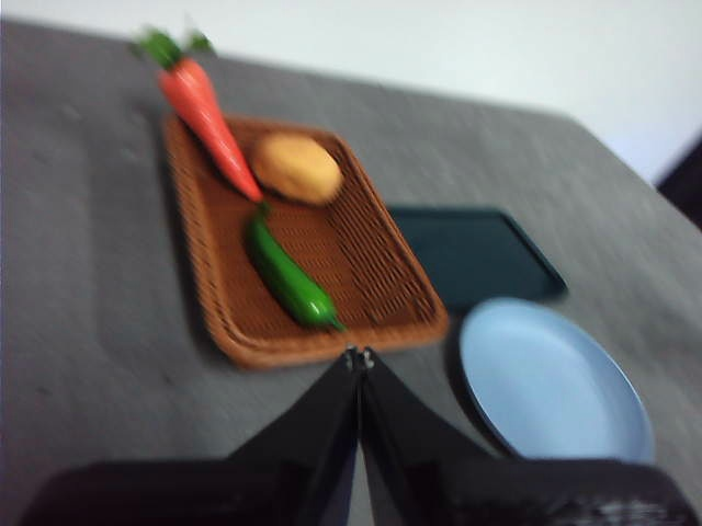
What lateral and vertical jog brings the TCP onto the line toward the plate at <546, 388>? No need to be exact.
=> Jog 18 cm right and 22 cm down.
You're trying to reach the green pepper at <296, 290>. Move left or right?
=> Easy: left.
Still short of the green pepper at <296, 290> after the jaws advance 50 cm straight ahead?
=> no
Forward gap along the gripper's pointing direction between gripper tips and the plate at <546, 388>? No need to be exact.
=> Approximately 30 cm.
